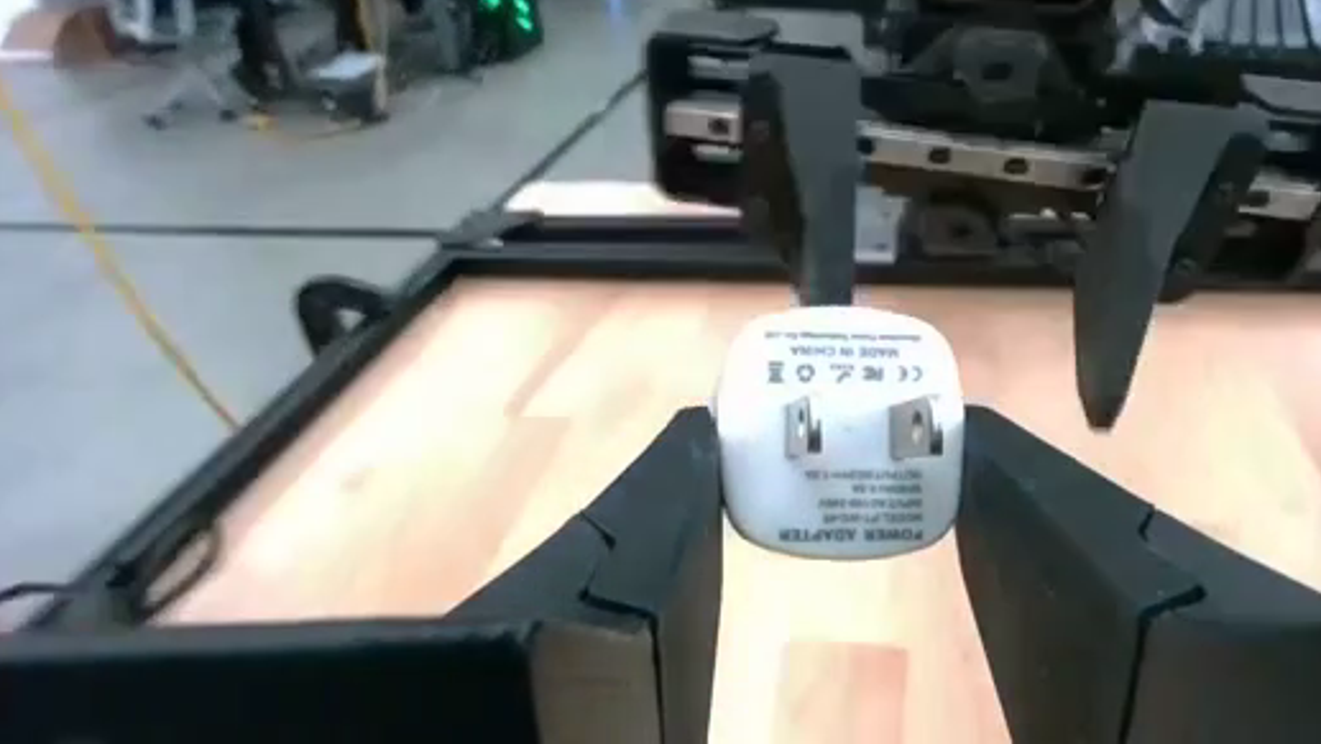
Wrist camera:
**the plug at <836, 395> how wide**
About 2.8 centimeters.

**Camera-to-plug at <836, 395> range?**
About 9.2 centimeters from the camera.

